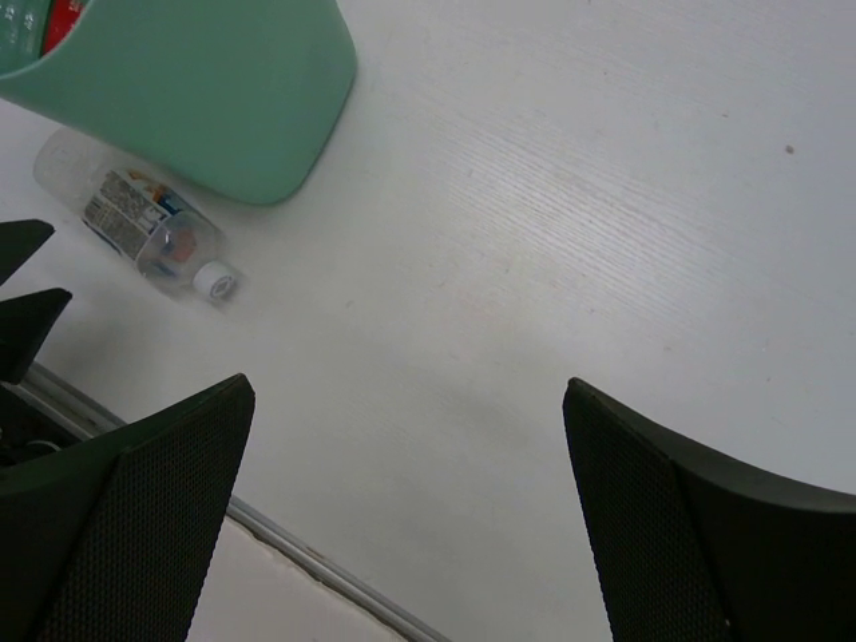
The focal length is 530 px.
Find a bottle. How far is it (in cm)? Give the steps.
Position in the image: (131, 210)
Edge pixels: (49, 138), (228, 294)
Span in the image = sqrt((228 - 49)^2 + (294 - 138)^2) = 237 px
Actual span: about 20.6 cm
Depth = focal length * actual span / span in the image = 530 * 20.6 / 237 = 46.1 cm
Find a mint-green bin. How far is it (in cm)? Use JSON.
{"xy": [224, 92], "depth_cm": 30.7}
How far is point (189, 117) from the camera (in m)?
0.300
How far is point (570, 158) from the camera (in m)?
0.431
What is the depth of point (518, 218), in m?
0.436
